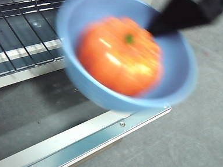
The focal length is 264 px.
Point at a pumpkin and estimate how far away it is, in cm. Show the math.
Location: (120, 53)
Edge pixels: (86, 28), (157, 82)
Apparent size = √((157 − 86)² + (82 − 28)²) = 89 px
Physical size ≈ 8.9 cm
Distance from the camera = focal length × physical size ÷ apparent size = 264 × 8.9 ÷ 89 = 26.4 cm
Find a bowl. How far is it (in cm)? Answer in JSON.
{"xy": [181, 86], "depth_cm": 27.1}
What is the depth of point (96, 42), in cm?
24.8
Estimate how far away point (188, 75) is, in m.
0.279
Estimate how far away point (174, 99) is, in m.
0.256
